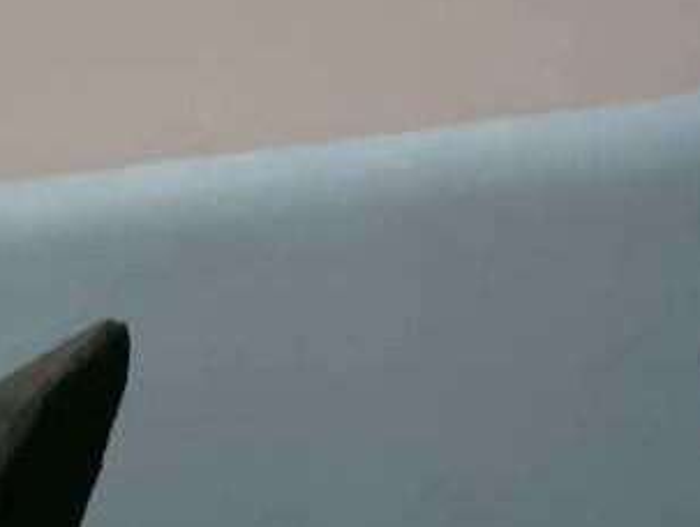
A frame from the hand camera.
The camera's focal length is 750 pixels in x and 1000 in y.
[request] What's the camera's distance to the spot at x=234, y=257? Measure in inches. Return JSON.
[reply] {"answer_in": 29.7}
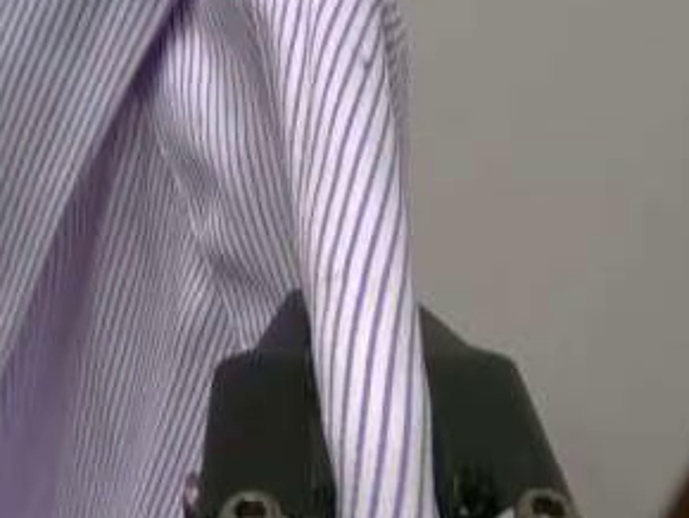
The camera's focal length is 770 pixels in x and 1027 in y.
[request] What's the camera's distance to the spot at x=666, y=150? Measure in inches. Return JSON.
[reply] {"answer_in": 27.3}
